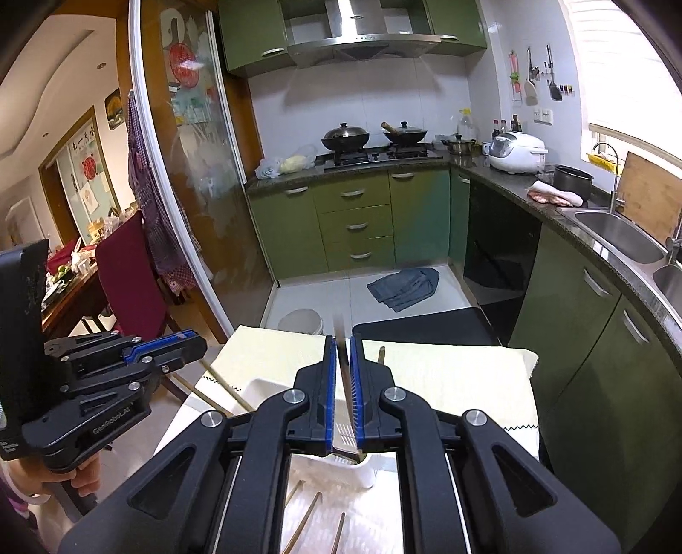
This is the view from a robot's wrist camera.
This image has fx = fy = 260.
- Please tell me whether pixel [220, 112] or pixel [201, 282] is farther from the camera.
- pixel [220, 112]
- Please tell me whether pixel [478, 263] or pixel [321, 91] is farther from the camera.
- pixel [321, 91]
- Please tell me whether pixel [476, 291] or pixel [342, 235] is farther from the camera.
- pixel [342, 235]
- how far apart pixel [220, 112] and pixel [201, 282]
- 3.4 feet
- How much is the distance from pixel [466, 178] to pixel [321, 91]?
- 4.1 feet
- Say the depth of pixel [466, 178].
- 4.0 feet
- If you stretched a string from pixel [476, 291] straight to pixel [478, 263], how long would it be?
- 0.6 feet
